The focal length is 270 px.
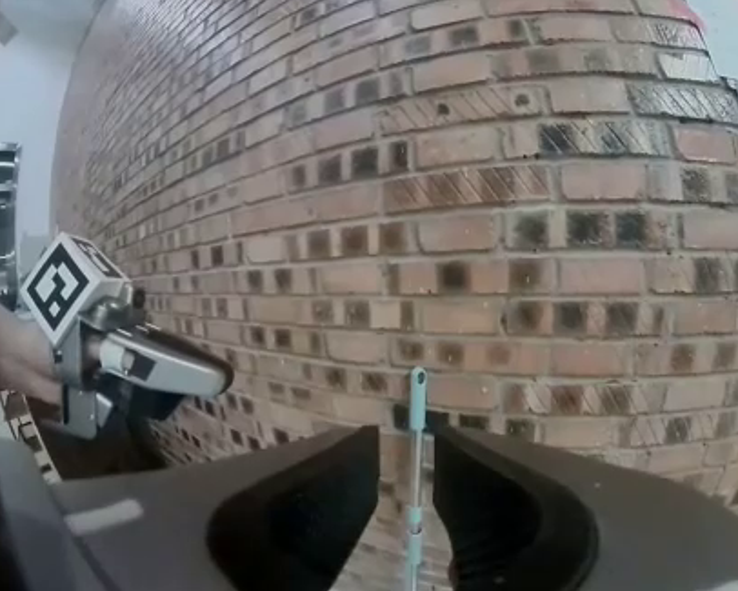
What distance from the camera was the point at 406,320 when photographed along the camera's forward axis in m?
0.419

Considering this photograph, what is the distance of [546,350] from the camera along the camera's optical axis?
1.078 ft

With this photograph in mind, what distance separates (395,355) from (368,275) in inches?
5.36

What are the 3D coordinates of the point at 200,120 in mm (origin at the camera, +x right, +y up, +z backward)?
(-452, 451, -606)

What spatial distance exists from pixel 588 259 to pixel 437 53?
0.379 metres

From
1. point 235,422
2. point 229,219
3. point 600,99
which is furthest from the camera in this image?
point 235,422

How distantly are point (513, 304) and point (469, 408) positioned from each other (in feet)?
0.579

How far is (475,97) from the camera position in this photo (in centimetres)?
32.2

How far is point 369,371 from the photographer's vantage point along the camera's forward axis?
46.3cm

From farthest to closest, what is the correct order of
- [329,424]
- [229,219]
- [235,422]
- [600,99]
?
[235,422] > [229,219] > [329,424] > [600,99]

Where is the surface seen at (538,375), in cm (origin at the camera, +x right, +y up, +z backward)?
(23.9, -11.5, -33.7)

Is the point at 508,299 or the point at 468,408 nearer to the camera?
the point at 508,299

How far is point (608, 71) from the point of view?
0.746ft

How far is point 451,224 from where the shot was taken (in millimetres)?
367

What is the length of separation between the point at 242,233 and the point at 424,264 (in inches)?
15.74

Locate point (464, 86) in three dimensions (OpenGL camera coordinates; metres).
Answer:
(0.130, 0.306, -0.326)

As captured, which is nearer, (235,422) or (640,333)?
(640,333)

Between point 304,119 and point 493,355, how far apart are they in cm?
51.7

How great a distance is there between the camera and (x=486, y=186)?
33.7cm

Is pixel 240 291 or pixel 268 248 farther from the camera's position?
pixel 240 291

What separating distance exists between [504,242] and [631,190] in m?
0.189

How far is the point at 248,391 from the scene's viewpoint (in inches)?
24.99

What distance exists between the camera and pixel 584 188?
0.277 m
